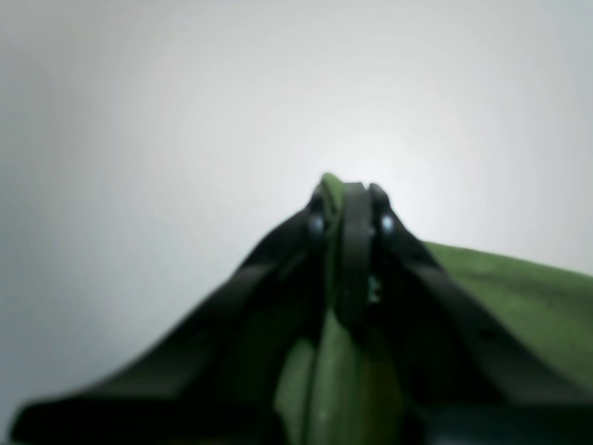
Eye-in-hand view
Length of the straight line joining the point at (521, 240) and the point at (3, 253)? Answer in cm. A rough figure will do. 20
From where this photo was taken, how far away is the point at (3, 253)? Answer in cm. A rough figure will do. 14
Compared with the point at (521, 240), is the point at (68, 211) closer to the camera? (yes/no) No.
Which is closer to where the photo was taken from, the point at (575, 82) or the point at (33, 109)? point at (575, 82)
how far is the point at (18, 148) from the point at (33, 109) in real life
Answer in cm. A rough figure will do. 2
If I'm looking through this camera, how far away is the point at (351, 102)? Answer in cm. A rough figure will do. 14
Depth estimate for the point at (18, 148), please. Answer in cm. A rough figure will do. 15
